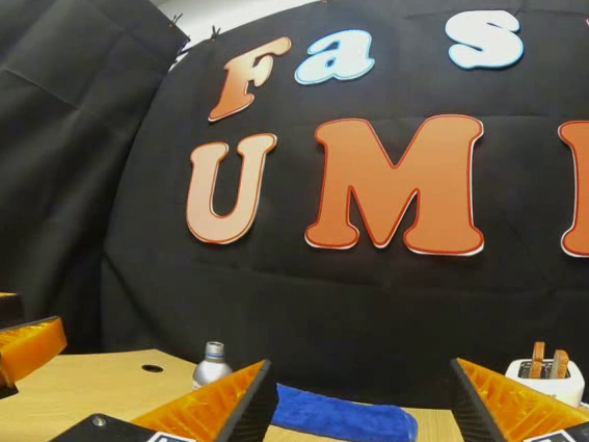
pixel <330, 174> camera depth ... 69.6 cm
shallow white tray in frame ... no
